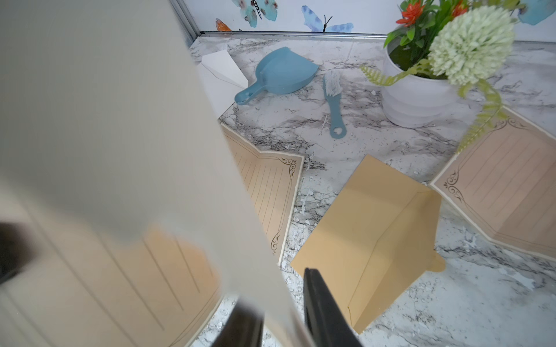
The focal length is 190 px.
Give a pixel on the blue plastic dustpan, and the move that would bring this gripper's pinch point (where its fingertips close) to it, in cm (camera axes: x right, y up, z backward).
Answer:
(279,75), offset (0.1, 26.9, -37.2)

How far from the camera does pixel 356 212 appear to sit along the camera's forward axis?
309 millimetres

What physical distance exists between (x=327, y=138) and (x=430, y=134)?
17.2 centimetres

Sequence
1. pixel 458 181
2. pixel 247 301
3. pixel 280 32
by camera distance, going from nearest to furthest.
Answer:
1. pixel 247 301
2. pixel 458 181
3. pixel 280 32

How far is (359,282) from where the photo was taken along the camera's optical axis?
271mm

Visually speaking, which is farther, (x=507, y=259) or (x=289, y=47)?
(x=289, y=47)

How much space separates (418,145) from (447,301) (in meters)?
0.21

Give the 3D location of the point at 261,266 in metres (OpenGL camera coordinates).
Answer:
(-0.013, -0.064, -0.141)

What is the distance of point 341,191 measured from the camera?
0.33m

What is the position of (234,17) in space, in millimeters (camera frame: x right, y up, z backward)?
(-138, 447, -600)

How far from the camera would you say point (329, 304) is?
0.07 metres

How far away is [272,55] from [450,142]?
421mm

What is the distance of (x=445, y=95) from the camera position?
253 millimetres

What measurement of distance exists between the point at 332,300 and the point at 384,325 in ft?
0.81

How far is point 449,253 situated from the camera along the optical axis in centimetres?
26.2

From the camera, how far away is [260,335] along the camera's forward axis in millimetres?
69

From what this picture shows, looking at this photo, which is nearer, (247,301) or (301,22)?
(247,301)

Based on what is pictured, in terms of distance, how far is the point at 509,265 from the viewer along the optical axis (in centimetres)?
24.3
